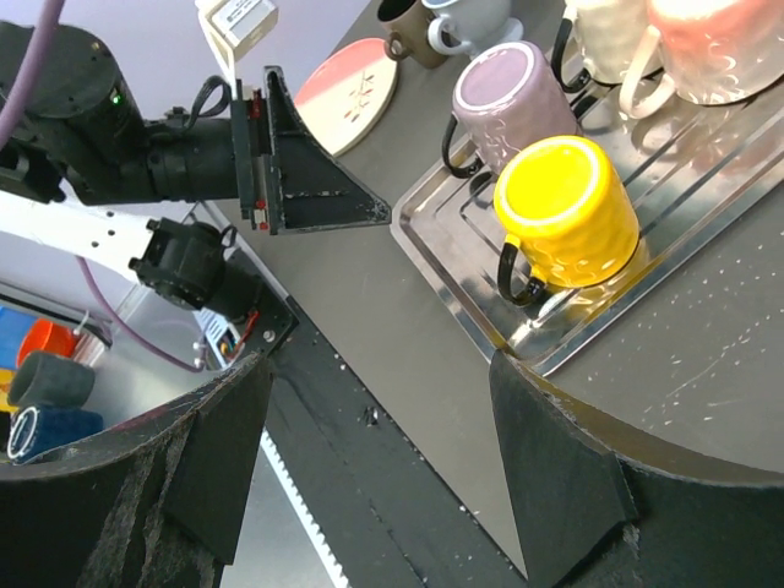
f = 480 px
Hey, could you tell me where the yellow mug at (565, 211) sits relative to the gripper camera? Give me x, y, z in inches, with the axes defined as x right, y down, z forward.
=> (4.5, -2.2, 12.4)
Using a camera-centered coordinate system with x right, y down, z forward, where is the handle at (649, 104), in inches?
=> (8.3, -6.2, 15.3)
